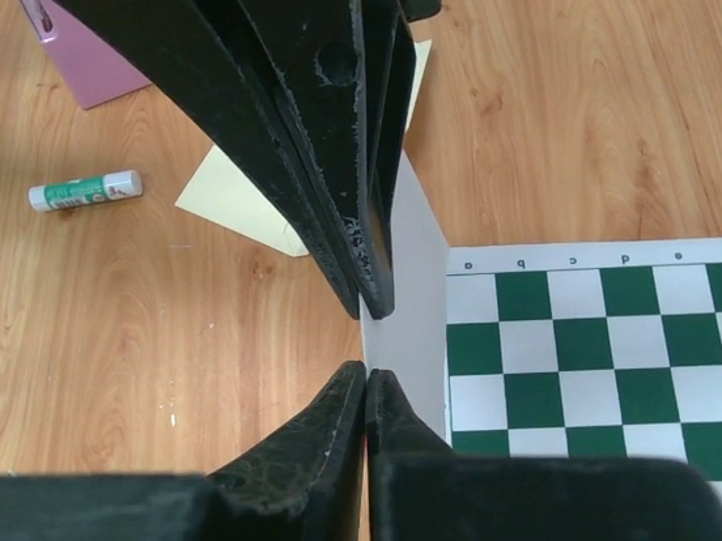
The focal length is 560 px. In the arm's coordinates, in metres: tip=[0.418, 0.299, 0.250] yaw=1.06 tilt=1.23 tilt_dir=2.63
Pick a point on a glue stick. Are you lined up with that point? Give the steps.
Glue stick: pixel (115, 186)
Going straight down, the gripper lands at: (385, 461)
Error right in the picture: about -0.209 m
Error up in the picture: about 0.206 m
Picture right, in the arm's axes = (cos(yaw), sin(yaw)) = (cos(1.06), sin(1.06)) = (0.489, 0.872)
Picture up, in the arm's axes = (-sin(yaw), cos(yaw)) = (-0.872, 0.489)
Move = error right * picture right + error up * picture up = -0.209 * (0.489, 0.872) + 0.206 * (-0.872, 0.489) = (-0.282, -0.082) m
Goal = tip + move = (0.418, 0.299) + (-0.282, -0.082) = (0.136, 0.217) m
Distance to move = sqrt((-0.282)^2 + (-0.082)^2) = 0.294 m
Lined up (within 0.02 m)? 0.294 >= 0.02, so no
